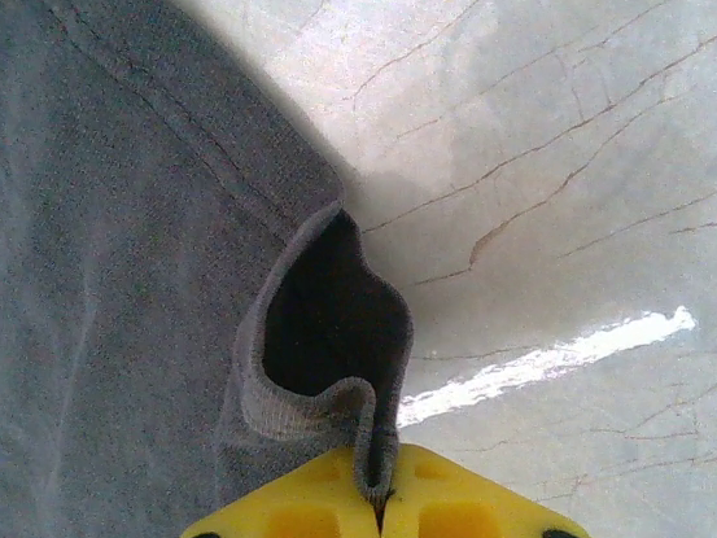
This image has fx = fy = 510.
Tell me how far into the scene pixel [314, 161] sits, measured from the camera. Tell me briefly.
10.7 cm, roughly.
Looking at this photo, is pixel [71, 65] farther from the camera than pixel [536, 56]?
Yes.
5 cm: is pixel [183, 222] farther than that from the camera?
Yes.
